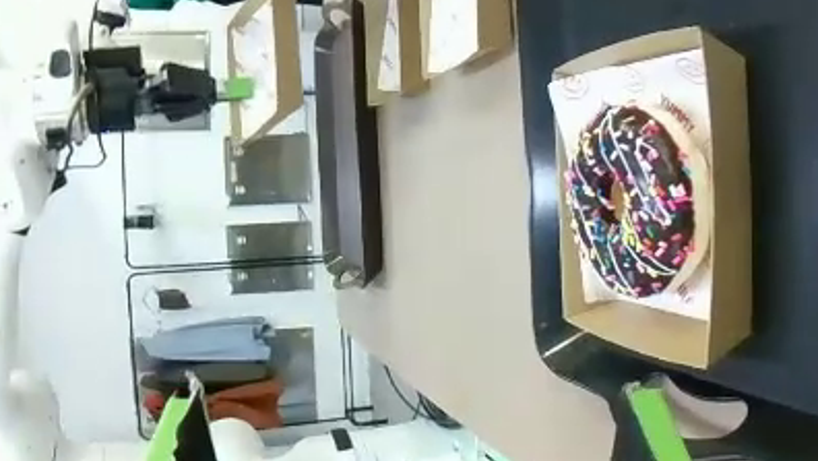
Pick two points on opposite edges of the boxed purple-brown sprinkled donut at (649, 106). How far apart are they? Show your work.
True size ≈ 14.7 cm
Edge pixels: (645, 38), (660, 358)
Apparent size = √((660 - 645)² + (358 - 38)²) = 320 px
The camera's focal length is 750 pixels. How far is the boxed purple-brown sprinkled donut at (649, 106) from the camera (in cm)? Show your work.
Distance = focal length · true size / apparent size = 750 · 14.7 / 320 = 34.5 cm
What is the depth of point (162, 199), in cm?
408.7
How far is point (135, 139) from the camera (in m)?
4.049
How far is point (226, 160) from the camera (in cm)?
418.7
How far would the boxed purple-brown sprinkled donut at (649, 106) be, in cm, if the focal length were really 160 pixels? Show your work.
Distance = focal length · true size / apparent size = 160 · 14.7 / 320 = 7.3 cm
